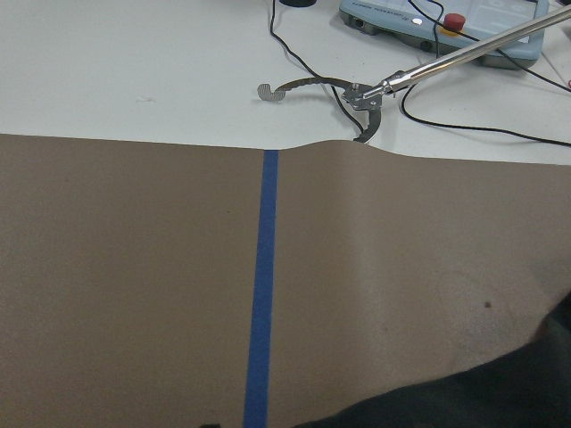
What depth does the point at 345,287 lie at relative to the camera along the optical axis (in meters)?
0.23

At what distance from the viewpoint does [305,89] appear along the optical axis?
530 millimetres

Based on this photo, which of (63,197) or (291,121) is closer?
(63,197)

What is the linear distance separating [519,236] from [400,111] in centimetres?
29.5

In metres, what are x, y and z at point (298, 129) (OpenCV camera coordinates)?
(0.014, -0.100, 0.478)

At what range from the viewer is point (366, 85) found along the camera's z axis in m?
0.50

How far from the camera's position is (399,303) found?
0.22 m

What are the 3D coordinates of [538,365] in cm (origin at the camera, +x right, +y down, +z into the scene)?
(12.0, 7.1, 19.6)

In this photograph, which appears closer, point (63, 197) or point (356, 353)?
point (356, 353)

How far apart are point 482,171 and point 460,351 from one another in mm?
142

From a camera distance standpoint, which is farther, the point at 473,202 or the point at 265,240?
the point at 473,202

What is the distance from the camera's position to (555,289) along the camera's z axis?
23.2 centimetres

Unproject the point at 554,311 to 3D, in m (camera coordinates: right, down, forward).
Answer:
(0.145, 0.051, 0.222)

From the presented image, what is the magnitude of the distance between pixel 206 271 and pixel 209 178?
0.07 metres

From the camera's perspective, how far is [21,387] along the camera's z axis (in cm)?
18.4

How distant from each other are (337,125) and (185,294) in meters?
0.33

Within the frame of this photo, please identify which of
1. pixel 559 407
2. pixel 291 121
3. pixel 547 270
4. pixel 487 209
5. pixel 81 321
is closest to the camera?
pixel 559 407

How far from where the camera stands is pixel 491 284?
232mm

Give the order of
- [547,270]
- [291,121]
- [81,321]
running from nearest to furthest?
1. [81,321]
2. [547,270]
3. [291,121]

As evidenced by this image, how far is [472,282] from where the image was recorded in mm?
233

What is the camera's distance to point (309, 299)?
220mm

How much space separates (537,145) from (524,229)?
0.29 metres

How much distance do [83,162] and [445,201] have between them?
0.24m
